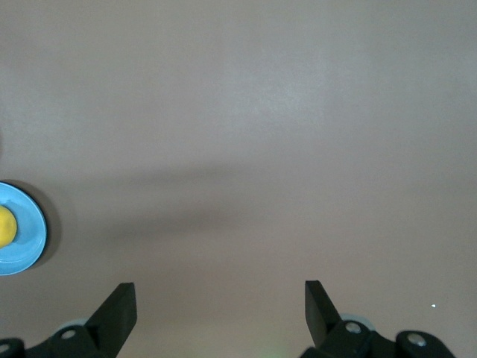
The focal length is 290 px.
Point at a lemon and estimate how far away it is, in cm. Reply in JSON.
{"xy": [7, 219], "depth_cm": 55.3}
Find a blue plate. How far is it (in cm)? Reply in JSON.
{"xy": [19, 255], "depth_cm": 59.0}
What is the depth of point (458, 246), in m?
0.615
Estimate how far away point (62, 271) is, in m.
0.615
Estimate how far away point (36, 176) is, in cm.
57.9
